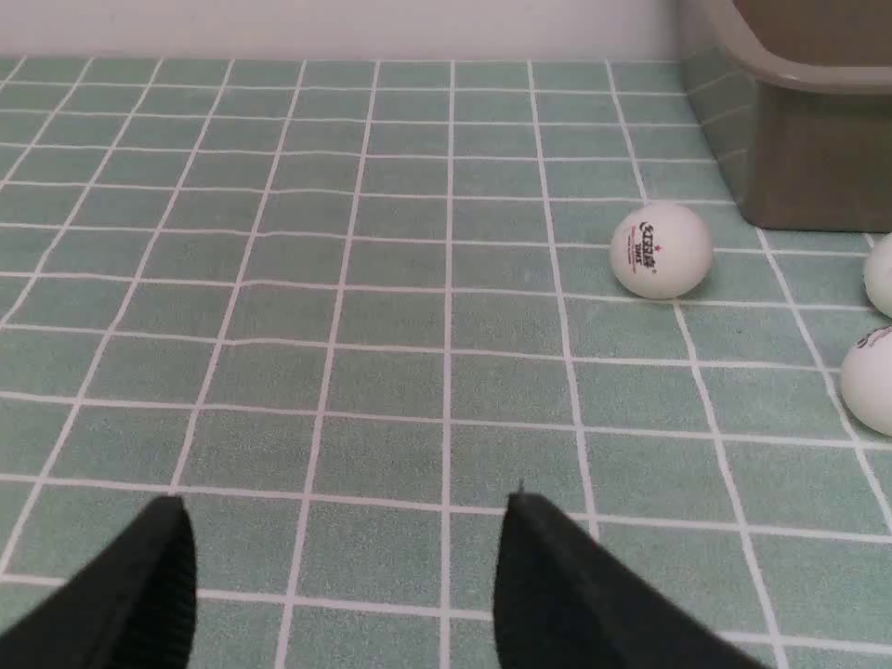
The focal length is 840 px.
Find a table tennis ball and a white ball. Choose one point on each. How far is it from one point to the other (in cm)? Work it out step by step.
Table tennis ball: at (661, 249), depth ≈ 33.9 cm
White ball: at (879, 373), depth ≈ 28.6 cm
Difference in the image plane ≈ 7.2 cm
Depth difference = 33.9 - 28.6 = 5.3 cm
Straight-line distance = √(difference in the image plane² + depth difference²) = √(7.2² + 5.3²) = 8.9 cm
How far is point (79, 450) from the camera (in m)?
0.31
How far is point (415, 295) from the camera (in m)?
0.37
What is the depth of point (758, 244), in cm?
39.0
